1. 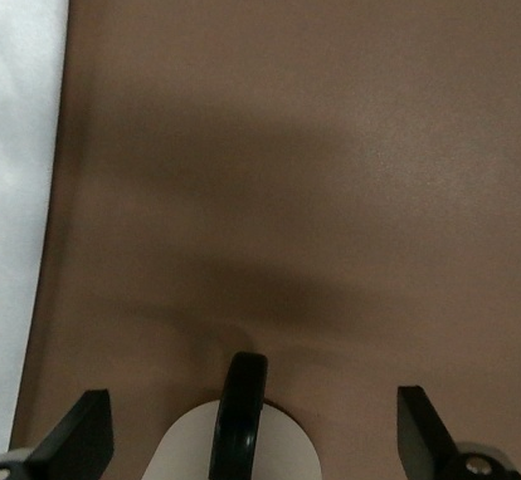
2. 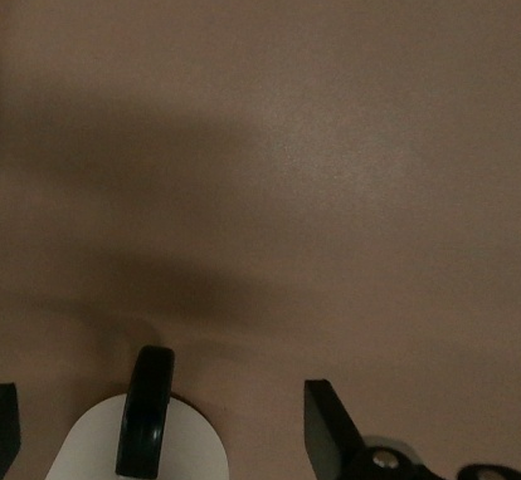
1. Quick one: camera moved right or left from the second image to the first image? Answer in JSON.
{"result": "left"}
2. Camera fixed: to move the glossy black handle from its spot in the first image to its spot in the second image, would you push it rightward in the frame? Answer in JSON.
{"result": "no"}
